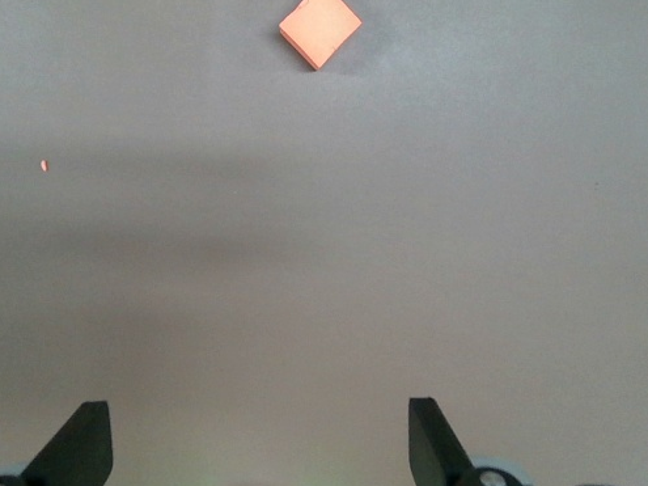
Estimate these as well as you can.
[request] Looking at the picture, what's the actual width of the orange block seen at x=321, y=24? Reply in plain English.
[reply] In reality, the orange block seen at x=321, y=24 is 2.6 inches wide.
[request] Estimate the camera's range to the orange block seen at x=321, y=24. Reply in plain English.
[reply] The camera's distance to the orange block seen at x=321, y=24 comes out to 20.4 inches.
